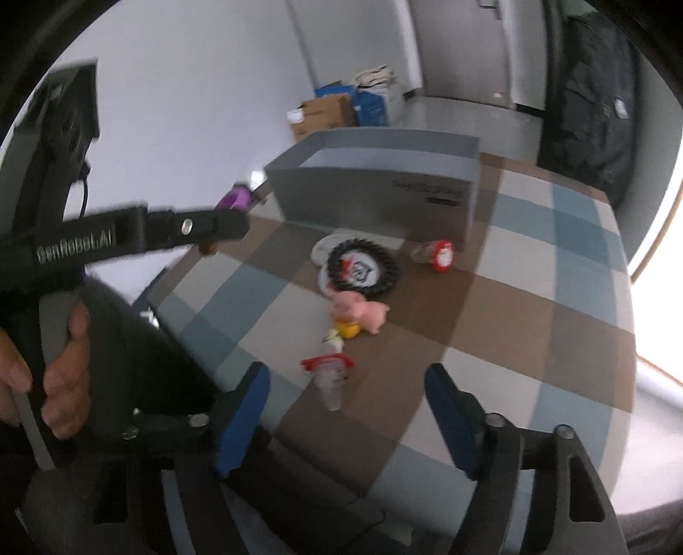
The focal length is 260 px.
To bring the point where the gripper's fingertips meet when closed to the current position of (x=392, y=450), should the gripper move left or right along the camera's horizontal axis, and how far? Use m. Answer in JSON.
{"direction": "right", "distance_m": 0.021}

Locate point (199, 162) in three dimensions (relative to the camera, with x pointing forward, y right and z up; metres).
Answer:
(0.812, -0.584, 0.525)

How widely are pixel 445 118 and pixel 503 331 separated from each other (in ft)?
6.28

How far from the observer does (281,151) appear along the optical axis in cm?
110.0

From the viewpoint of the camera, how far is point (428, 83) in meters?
1.76

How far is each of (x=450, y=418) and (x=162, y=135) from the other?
1086mm

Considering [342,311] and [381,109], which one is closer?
[342,311]

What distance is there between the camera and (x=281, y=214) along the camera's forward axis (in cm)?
26.6

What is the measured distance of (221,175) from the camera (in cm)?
91.2

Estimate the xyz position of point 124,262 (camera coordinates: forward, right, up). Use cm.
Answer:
(69.6, -81.9, 12.7)

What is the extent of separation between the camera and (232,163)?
0.93 metres

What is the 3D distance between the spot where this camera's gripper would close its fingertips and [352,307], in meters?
0.04

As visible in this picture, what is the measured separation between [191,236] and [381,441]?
0.14 meters

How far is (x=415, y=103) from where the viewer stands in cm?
173.8

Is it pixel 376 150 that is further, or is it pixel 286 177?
pixel 376 150

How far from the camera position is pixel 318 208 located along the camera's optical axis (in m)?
0.22

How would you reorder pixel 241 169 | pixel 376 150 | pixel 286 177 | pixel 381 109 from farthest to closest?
1. pixel 381 109
2. pixel 241 169
3. pixel 376 150
4. pixel 286 177

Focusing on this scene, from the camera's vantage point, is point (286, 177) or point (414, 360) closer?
point (414, 360)

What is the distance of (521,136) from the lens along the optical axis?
1166 mm

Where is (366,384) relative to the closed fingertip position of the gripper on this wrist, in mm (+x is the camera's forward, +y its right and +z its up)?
(13, 9, -13)

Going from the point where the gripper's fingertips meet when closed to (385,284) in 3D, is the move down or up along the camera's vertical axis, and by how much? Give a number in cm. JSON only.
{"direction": "up", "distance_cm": 4.4}

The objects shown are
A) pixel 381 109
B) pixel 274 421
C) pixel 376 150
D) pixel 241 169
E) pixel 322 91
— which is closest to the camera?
pixel 274 421

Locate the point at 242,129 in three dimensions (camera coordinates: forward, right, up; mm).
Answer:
(885, -453, 707)

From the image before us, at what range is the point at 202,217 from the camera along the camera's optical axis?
106 millimetres

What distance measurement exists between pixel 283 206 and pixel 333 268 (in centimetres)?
10.4

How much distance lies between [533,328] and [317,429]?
14.5 cm

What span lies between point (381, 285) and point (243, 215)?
0.322 ft
